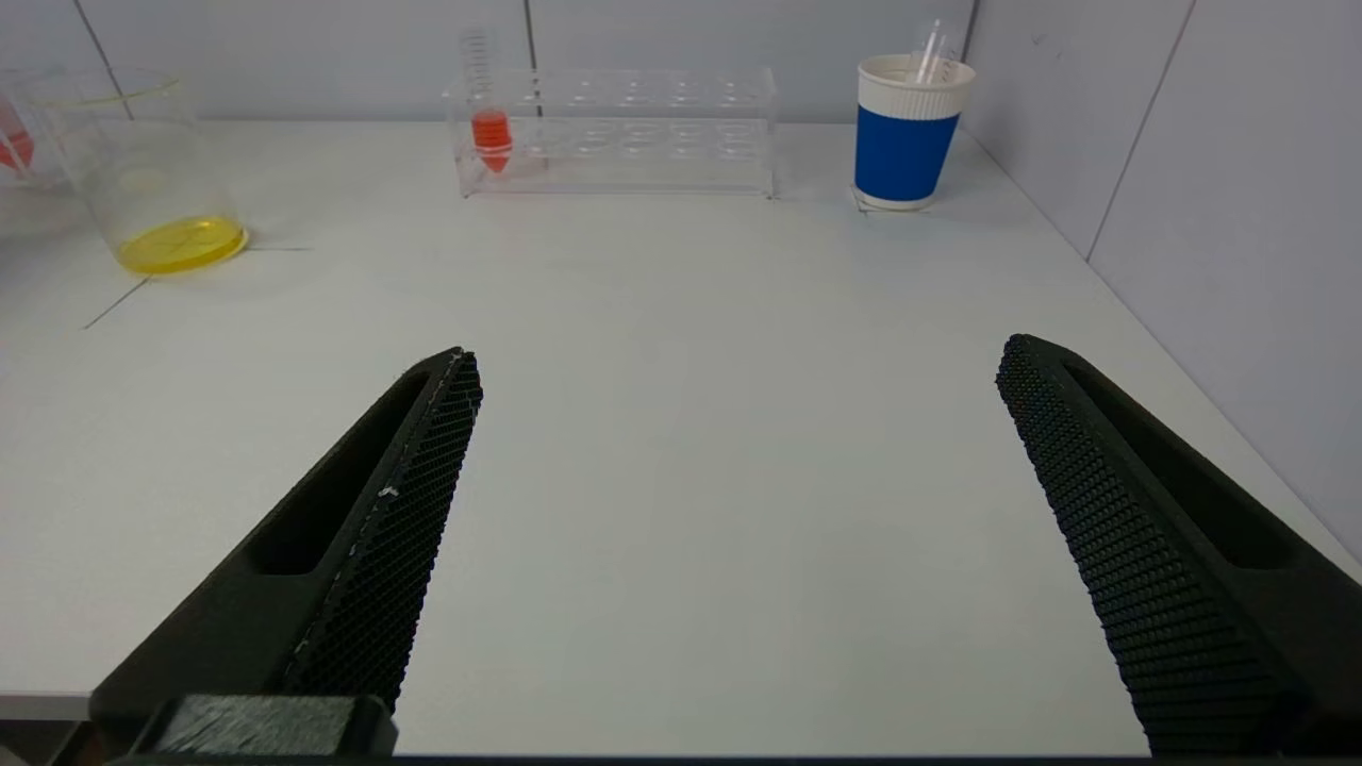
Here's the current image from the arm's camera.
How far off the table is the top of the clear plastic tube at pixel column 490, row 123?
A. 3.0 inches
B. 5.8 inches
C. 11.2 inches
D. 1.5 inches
A
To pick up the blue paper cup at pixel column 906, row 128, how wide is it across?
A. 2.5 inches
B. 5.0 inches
A
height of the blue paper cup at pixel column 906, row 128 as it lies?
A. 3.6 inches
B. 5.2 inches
A
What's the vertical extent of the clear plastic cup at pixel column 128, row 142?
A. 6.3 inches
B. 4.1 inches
B
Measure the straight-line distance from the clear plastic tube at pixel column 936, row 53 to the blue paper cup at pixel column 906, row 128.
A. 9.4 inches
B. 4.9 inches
A
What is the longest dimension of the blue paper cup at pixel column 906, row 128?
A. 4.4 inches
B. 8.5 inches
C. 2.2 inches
A
